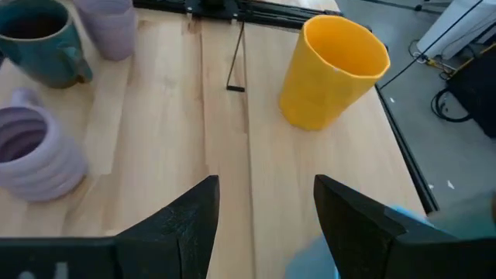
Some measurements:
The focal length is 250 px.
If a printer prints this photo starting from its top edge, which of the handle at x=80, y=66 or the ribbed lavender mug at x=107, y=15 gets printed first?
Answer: The ribbed lavender mug.
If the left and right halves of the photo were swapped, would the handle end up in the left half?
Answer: No.
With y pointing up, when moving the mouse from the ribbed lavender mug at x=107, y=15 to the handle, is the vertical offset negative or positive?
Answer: Negative.
